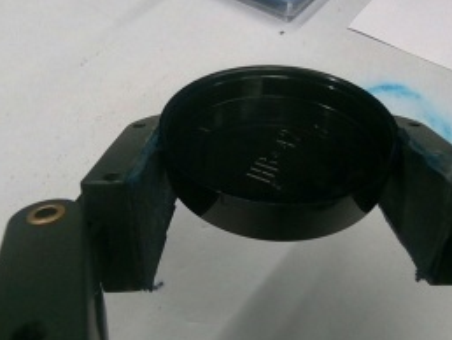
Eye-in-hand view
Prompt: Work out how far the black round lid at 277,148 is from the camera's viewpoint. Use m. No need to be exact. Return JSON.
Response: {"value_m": 0.11}

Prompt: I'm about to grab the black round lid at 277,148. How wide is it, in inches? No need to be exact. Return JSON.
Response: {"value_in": 2}

